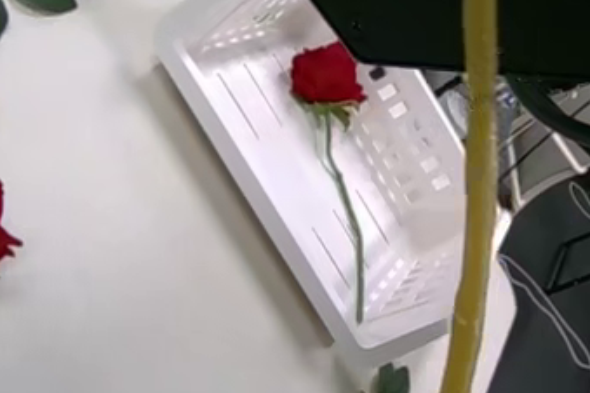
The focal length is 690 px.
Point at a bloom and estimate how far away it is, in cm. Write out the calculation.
Pixel: (324, 75)
Edge pixels: (291, 88), (355, 70)
Size in the image = sqrt((355 - 291)^2 + (88 - 70)^2) = 66 px
Physical size ≈ 7.2 cm
Distance from the camera = focal length * physical size / size in the image = 690 * 7.2 / 66 = 75.3 cm
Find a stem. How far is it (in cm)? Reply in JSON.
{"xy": [333, 167], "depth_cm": 75.0}
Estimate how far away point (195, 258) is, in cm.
55.2
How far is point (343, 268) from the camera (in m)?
0.685
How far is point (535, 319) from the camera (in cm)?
282.2
